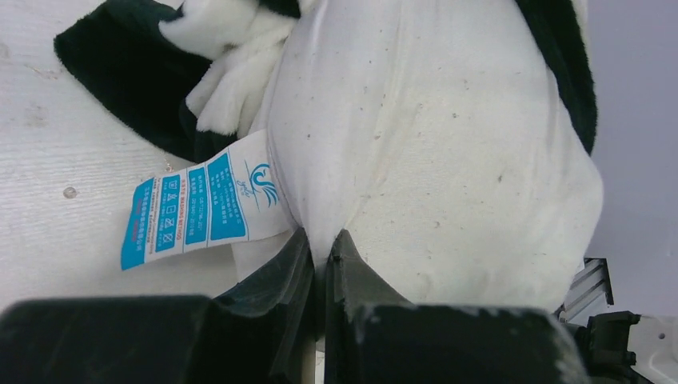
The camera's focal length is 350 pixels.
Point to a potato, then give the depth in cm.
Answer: Not in the image.
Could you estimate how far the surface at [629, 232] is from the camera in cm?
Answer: About 63.8 cm.
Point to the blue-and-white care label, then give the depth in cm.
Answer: [200, 210], 18.2 cm
